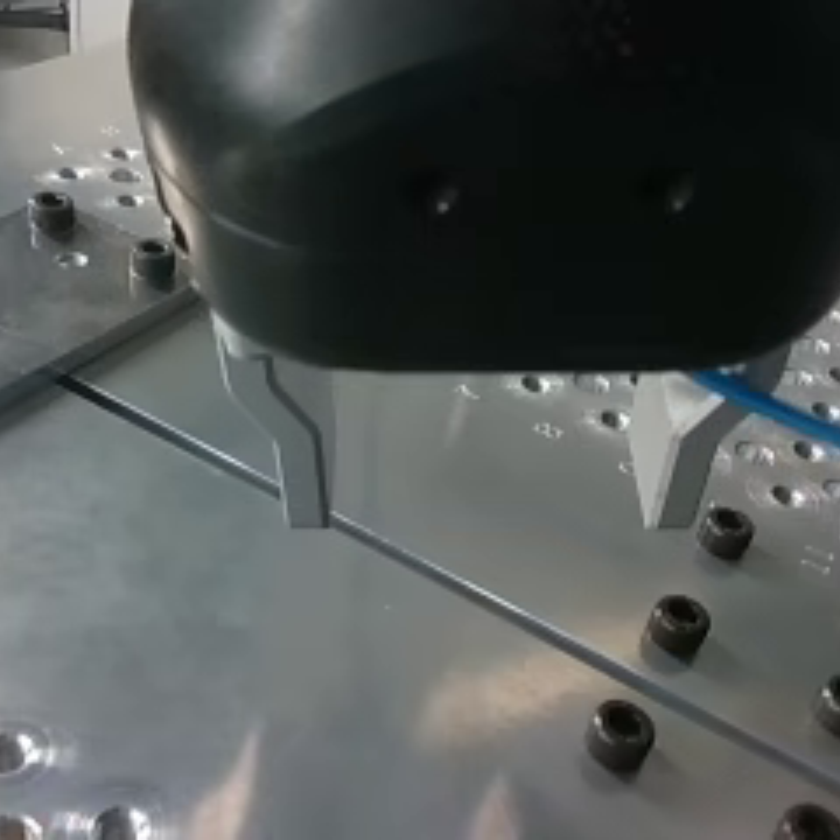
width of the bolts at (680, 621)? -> Approximately 1.0 centimetres
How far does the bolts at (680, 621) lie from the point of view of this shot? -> Approximately 19.1 centimetres
